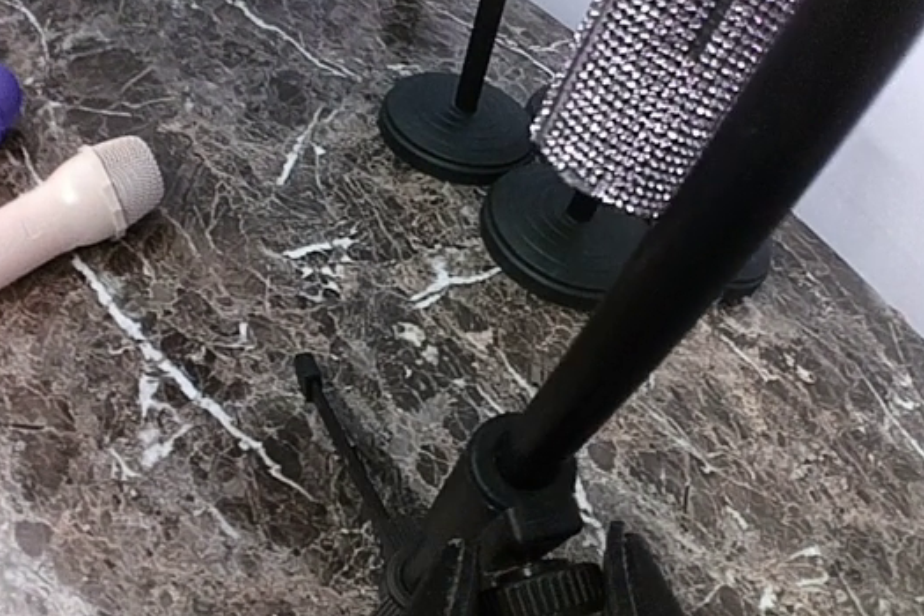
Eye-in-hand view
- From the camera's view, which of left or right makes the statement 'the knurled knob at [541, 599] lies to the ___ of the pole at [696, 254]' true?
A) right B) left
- B
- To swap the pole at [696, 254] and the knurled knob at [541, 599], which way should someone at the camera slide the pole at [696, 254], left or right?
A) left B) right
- A
